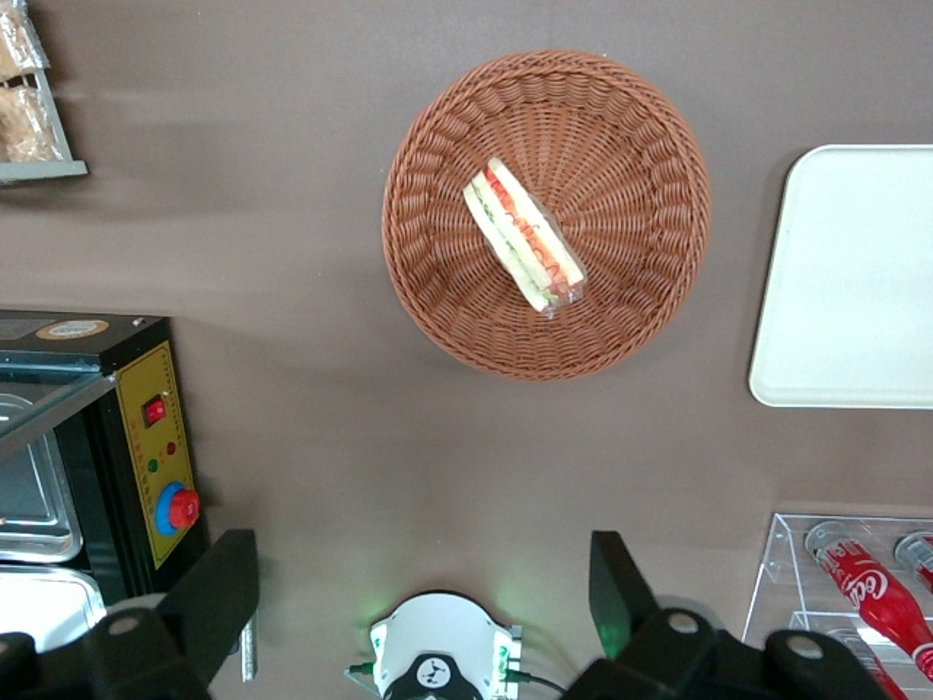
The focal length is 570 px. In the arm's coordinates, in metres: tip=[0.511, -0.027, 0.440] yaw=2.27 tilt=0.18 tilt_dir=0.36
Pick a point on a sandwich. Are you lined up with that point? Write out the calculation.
Sandwich: pixel (525, 236)
Where the gripper would land: (481, 267)
Error right in the image ≈ 0.040 m
Error up in the image ≈ 0.041 m
Image right, in the arm's axes = (cos(yaw), sin(yaw)) = (cos(2.27), sin(2.27)) = (-0.644, 0.765)
Image up, in the arm's axes = (-sin(yaw), cos(yaw)) = (-0.765, -0.644)
Move = error right * image right + error up * image up = 0.040 * (-0.644, 0.765) + 0.041 * (-0.765, -0.644) = (-0.057, 0.004) m
New position = tip + move = (0.511, -0.027) + (-0.057, 0.004) = (0.454, -0.023) m
Distance to move = sqrt((-0.057)^2 + 0.004^2) = 0.057 m
Lined up (within 0.02 m)? 0.057 >= 0.02, so no
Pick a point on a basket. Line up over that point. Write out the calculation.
Basket: pixel (545, 216)
Where the gripper would land: (481, 267)
Error right in the image ≈ 0.057 m
Error up in the image ≈ 0.057 m
Image right, in the arm's axes = (cos(yaw), sin(yaw)) = (cos(2.27), sin(2.27)) = (-0.644, 0.765)
Image up, in the arm's axes = (-sin(yaw), cos(yaw)) = (-0.765, -0.644)
Move = error right * image right + error up * image up = 0.057 * (-0.644, 0.765) + 0.057 * (-0.765, -0.644) = (-0.080, 0.007) m
New position = tip + move = (0.511, -0.027) + (-0.080, 0.007) = (0.431, -0.020) m
Distance to move = sqrt((-0.080)^2 + 0.007^2) = 0.080 m
Lined up to begin with (within 0.02 m)? 0.080 >= 0.02, so no
